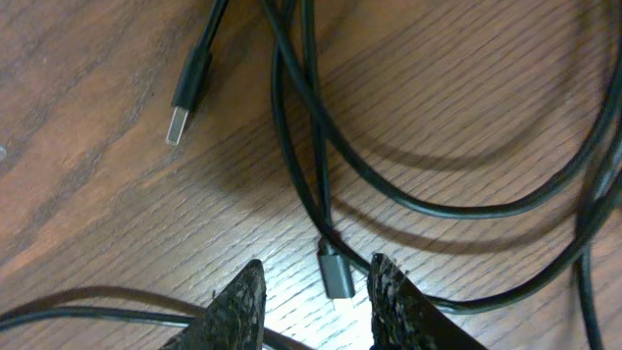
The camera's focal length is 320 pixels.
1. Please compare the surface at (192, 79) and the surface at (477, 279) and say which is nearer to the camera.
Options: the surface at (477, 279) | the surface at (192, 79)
the surface at (192, 79)
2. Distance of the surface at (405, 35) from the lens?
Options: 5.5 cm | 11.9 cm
11.9 cm
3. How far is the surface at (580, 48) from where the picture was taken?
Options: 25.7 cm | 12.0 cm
12.0 cm
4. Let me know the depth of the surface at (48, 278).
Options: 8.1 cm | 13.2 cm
13.2 cm
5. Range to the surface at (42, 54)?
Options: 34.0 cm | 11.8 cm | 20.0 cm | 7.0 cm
11.8 cm
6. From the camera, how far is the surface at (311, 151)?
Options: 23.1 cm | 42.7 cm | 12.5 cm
12.5 cm
